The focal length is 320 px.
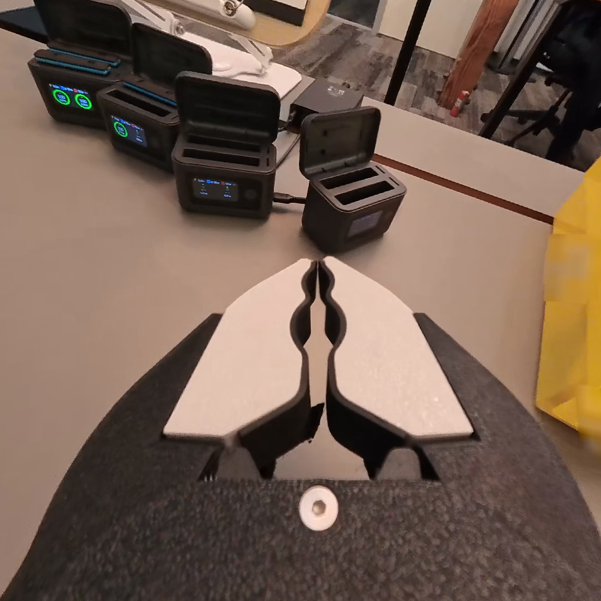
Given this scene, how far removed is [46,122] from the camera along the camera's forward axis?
1.023 feet

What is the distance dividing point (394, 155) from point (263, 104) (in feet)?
0.672

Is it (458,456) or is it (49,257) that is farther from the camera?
(49,257)

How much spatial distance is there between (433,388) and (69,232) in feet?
0.885

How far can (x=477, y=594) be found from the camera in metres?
0.042

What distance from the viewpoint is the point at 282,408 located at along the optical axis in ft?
0.231

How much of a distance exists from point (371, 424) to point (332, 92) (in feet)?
1.448

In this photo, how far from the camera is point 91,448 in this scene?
0.066m

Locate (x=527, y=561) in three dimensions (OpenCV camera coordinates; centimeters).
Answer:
(3.2, 3.6, 4.4)

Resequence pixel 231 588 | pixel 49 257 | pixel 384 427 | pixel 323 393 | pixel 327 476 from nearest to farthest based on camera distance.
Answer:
pixel 231 588
pixel 384 427
pixel 327 476
pixel 323 393
pixel 49 257

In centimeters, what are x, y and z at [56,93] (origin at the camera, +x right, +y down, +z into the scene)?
(-21.5, -18.5, 29.0)

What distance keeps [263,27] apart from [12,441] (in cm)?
35.8

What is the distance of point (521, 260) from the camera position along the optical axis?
0.991 feet

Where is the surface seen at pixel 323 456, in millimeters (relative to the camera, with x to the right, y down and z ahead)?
(14, 84, 180)

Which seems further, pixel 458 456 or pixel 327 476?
pixel 327 476

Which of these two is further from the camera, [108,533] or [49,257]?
[49,257]

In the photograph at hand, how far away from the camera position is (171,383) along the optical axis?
3.04 inches

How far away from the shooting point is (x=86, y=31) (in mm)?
290

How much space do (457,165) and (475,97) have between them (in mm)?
2855

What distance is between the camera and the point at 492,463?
59 mm

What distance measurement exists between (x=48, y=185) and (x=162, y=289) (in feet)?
0.467

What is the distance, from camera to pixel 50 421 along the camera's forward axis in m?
0.173

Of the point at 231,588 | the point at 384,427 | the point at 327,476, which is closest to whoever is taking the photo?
the point at 231,588
